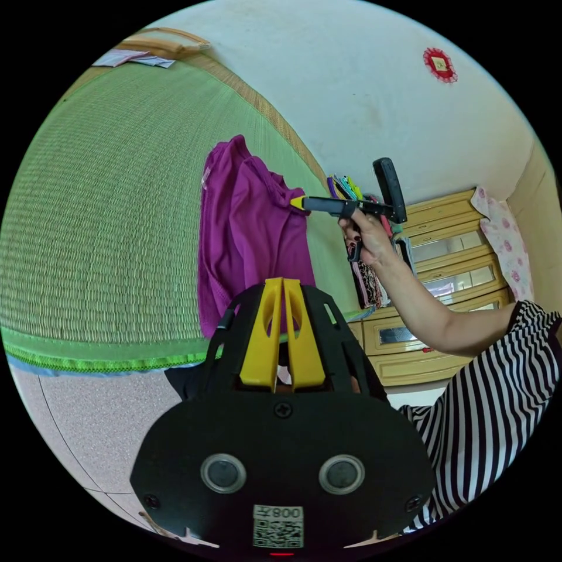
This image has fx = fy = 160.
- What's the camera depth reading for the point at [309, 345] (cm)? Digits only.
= 7.5
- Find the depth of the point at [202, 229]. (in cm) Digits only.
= 16.4
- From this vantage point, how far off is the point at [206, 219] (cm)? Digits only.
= 16.8
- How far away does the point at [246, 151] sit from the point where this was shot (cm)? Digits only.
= 23.0
